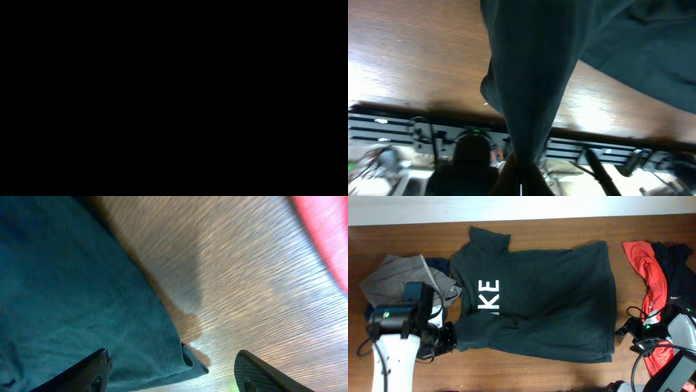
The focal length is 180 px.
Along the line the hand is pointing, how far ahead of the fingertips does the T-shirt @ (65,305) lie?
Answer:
About 80 mm.
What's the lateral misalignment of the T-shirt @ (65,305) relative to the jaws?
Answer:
Looks like 106 mm left.
